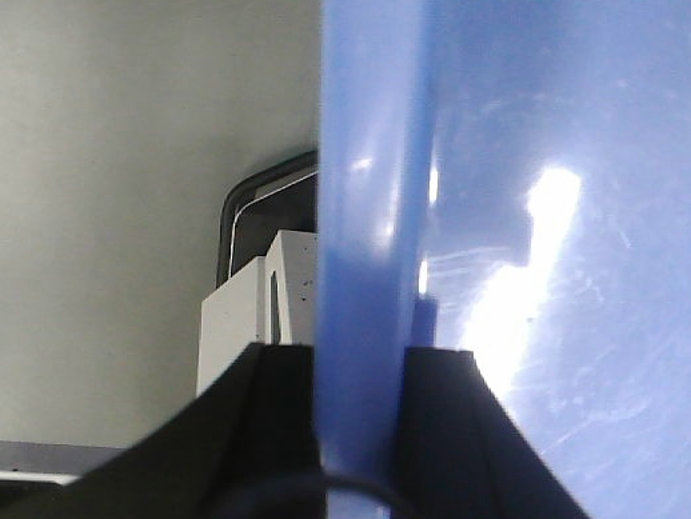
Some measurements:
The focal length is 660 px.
1. 33 centimeters — is the spot at pixel column 514, row 86 closer than that to the camera? True or false?
True
2. Find the depth of the plain pale grey expanse located at column 96, row 160.
The plain pale grey expanse located at column 96, row 160 lies at roughly 98.5 centimeters from the camera.
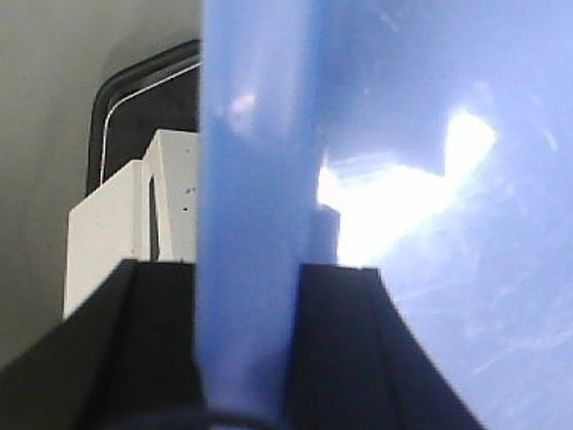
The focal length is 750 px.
3. 10 centimeters — is the spot at pixel column 541, row 124 closer than that to the camera? True or false?
False
4. Find the depth of the spot at pixel column 563, row 92.
The spot at pixel column 563, row 92 lies at roughly 16.2 centimeters from the camera.
